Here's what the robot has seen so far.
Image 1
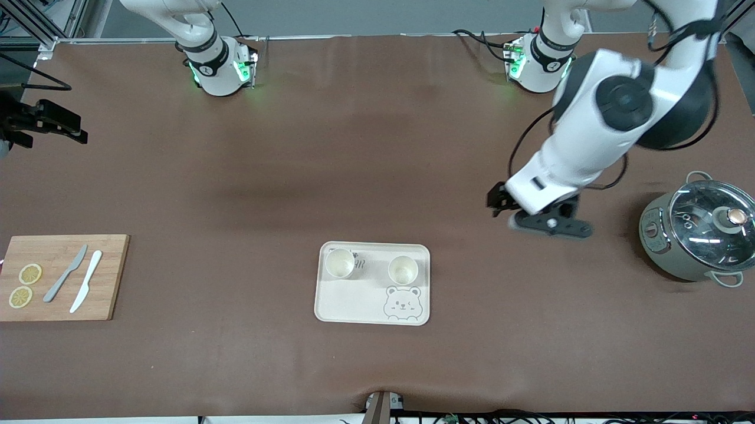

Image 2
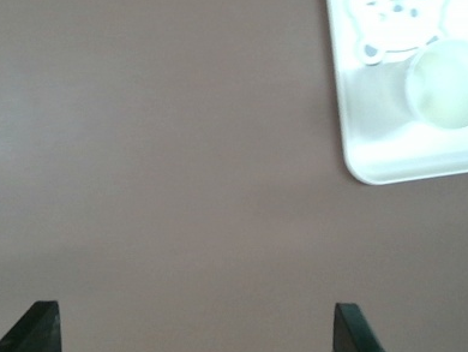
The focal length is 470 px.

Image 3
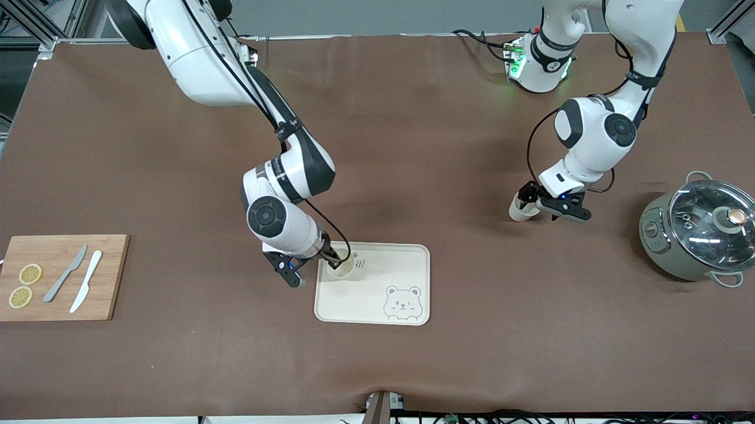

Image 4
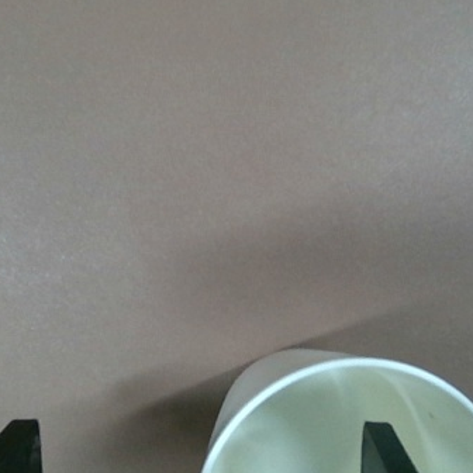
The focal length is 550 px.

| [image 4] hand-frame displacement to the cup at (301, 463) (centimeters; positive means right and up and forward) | +4, -2, +4 |
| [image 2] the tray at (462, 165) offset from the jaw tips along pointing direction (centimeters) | 30 |
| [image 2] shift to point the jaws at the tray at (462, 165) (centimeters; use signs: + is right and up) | +25, +2 |
